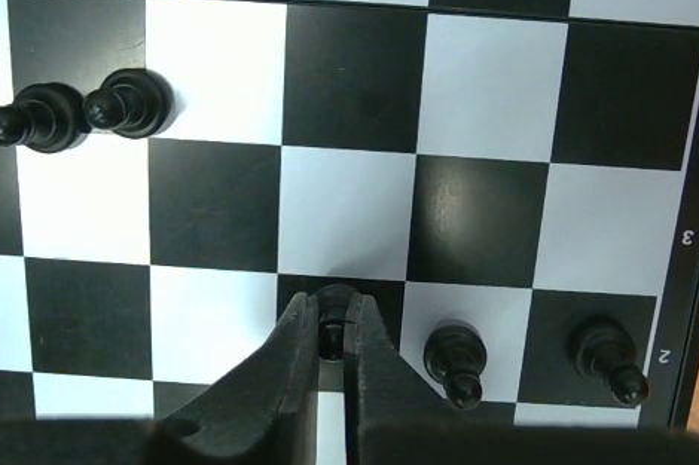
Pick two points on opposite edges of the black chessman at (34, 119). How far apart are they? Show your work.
True size ~ 1.5 cm
Edge pixels: (34, 85), (34, 150)
Size in the image = 150 - 85 = 65 px
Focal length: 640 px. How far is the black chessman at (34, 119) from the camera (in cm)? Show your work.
Distance = focal length * true size / size in the image = 640 * 1.5 / 65 = 14.8 cm
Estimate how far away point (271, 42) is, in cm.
14.3
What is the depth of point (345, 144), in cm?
14.9
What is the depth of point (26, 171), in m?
0.151
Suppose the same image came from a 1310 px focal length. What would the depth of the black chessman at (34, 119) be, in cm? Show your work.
Distance = focal length * true size / size in the image = 1310 * 1.5 / 65 = 30.2 cm
